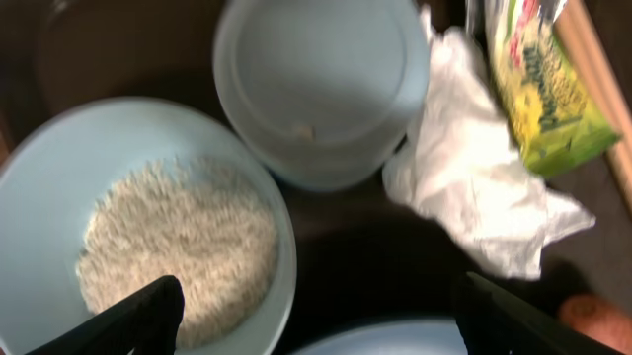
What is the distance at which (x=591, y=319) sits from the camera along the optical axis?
13.7 centimetres

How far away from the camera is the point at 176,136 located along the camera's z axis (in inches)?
5.51

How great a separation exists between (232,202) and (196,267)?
0.112ft

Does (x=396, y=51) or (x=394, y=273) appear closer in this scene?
(x=396, y=51)

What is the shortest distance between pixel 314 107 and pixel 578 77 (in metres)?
0.15

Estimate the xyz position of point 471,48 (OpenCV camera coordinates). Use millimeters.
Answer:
(66, -56, 138)

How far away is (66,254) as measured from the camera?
146 mm

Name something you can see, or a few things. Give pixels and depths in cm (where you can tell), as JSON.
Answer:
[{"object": "pale-blue round cup", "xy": [321, 84], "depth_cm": 7.8}, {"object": "pale bowl", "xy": [281, 250]}]

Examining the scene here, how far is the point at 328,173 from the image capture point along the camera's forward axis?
0.09 metres

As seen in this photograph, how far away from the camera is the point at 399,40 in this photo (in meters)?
0.08

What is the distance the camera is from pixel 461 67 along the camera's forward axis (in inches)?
5.36

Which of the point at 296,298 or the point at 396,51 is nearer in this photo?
the point at 396,51

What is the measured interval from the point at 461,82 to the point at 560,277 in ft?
0.37

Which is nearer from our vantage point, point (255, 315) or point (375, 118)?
point (375, 118)

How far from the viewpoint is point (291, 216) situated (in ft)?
0.54

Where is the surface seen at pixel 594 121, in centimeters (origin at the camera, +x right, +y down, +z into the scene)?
(12.9, -2.6, 14.8)

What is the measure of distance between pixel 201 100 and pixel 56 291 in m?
0.11

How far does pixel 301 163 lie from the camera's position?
0.281 ft
